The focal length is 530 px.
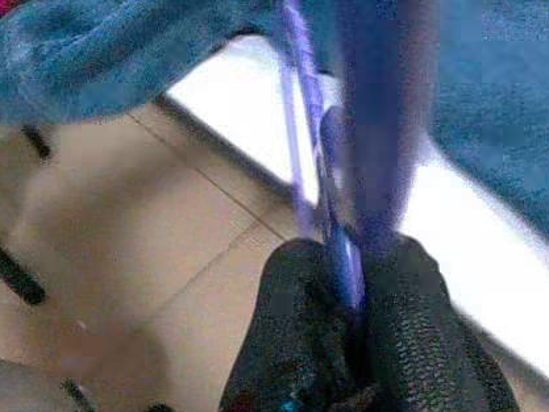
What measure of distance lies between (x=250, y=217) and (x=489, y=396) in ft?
3.148

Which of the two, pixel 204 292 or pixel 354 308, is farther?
pixel 204 292

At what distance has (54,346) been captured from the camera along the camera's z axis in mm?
919

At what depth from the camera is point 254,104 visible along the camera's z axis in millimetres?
225

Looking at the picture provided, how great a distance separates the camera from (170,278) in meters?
0.958

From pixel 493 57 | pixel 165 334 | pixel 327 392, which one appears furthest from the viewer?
pixel 165 334

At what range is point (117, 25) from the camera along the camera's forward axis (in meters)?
0.230

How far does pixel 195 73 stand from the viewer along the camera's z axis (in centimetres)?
23.7

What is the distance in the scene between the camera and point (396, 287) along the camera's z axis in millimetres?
70

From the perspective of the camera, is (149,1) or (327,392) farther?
(149,1)

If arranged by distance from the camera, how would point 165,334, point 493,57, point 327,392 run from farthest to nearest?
point 165,334, point 493,57, point 327,392

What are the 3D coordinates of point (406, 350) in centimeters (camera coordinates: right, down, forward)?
(1.6, 1.7, 6.2)

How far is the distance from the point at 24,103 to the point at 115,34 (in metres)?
0.049

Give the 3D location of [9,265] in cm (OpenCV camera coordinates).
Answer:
(-49.0, 11.1, 101.5)

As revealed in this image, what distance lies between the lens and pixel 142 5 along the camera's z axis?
0.755 ft

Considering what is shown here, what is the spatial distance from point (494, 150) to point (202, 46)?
0.441ft

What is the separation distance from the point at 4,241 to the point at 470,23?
1.021 m

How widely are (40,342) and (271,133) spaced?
854 mm

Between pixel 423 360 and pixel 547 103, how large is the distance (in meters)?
0.168

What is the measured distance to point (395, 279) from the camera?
0.071 metres

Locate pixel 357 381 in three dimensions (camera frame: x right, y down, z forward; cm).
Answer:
(1.1, 2.2, 6.6)

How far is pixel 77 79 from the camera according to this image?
238mm

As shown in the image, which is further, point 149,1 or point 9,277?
point 9,277
